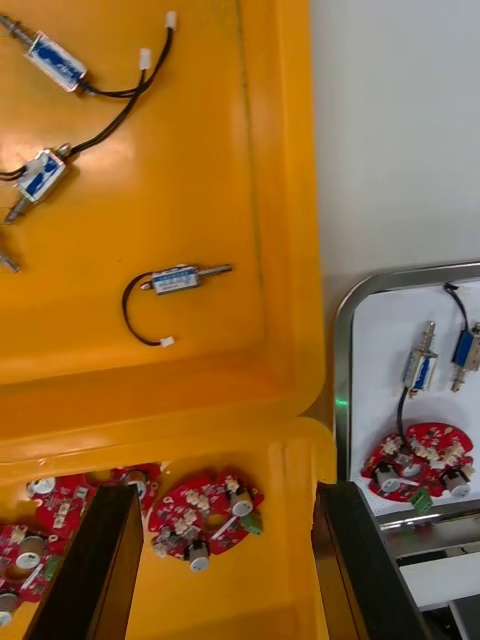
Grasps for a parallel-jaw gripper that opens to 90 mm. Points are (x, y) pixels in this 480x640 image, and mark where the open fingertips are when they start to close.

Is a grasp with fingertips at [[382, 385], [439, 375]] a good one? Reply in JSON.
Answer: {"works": true}

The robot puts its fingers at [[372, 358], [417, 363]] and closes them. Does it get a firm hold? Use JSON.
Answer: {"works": false, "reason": "finger_hits_object"}

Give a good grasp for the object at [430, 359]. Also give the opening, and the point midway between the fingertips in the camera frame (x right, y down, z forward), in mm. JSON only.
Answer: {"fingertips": [[395, 356], [438, 363]], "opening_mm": 39, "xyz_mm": [146, 39, 305]}

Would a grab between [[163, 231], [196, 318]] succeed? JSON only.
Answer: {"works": true}

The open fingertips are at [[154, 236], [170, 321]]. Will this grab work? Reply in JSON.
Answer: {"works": true}

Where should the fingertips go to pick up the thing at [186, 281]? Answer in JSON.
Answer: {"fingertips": [[187, 247], [199, 300]]}

